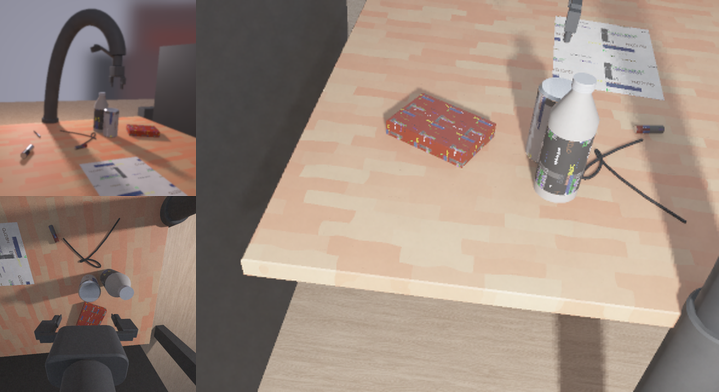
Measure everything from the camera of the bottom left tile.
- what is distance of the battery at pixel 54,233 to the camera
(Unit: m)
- 0.280 meters
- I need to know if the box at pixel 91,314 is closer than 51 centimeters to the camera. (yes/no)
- yes
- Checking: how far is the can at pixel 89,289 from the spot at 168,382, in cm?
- 276.6 centimeters
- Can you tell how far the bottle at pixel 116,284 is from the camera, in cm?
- 21.8 centimeters
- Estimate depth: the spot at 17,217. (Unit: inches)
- 10.3 inches
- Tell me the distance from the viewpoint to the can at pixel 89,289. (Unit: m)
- 0.250 meters
